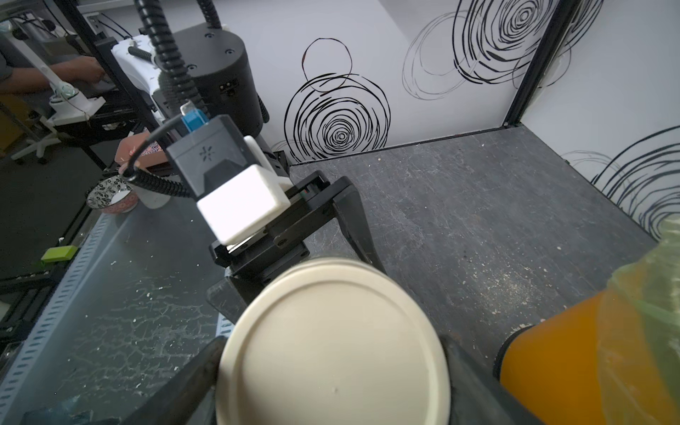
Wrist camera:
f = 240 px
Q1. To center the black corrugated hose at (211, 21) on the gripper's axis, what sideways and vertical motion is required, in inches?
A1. left by 3.6 inches, then up by 5.0 inches

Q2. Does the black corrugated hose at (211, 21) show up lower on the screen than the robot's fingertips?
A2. no

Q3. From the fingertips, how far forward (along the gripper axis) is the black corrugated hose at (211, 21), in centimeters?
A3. 14.8 centimeters

